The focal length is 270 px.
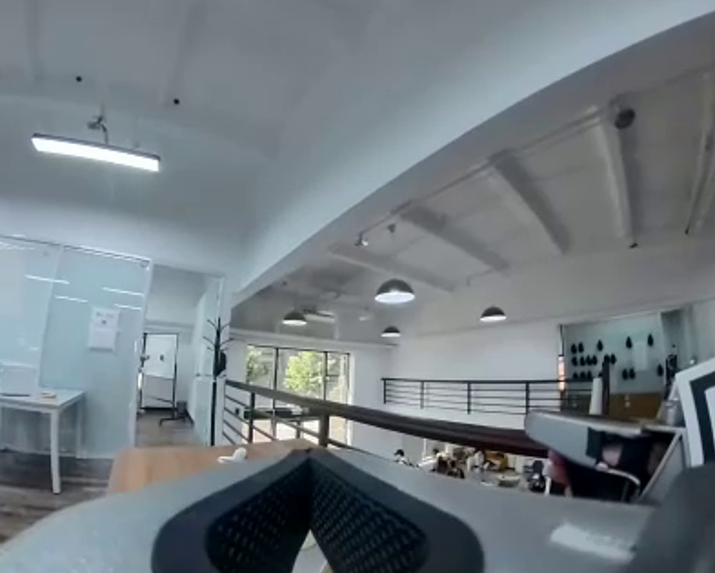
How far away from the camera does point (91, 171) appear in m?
2.395

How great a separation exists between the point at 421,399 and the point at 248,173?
7.324m

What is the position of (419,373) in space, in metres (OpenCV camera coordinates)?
(1.882, 2.561, 7.934)

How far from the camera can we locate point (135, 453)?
81.6 centimetres

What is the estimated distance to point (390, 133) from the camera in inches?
60.47

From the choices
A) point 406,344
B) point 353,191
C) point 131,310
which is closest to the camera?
point 353,191

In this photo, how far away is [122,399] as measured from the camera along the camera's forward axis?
2.216m

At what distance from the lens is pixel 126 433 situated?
2135mm

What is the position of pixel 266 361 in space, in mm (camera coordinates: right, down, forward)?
(-2345, 1938, 6686)

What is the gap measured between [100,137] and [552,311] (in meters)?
8.136

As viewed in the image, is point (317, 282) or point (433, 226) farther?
point (317, 282)

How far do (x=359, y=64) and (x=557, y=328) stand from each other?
626.9cm

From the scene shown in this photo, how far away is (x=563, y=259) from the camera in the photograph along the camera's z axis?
5.557 m

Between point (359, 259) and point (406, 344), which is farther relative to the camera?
point (406, 344)

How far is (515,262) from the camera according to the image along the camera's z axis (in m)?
6.091

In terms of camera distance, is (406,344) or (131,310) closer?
(131,310)

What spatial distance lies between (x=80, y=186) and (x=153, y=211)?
101.3 cm

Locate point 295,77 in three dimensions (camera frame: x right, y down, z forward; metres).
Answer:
(-0.515, -2.005, 2.265)

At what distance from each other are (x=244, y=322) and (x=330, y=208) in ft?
16.836

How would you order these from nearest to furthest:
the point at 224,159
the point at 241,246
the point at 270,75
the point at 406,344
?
1. the point at 270,75
2. the point at 224,159
3. the point at 241,246
4. the point at 406,344

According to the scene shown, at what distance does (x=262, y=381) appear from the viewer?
6.496 metres

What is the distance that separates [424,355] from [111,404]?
7489 millimetres

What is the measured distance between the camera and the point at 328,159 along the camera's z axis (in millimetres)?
2088
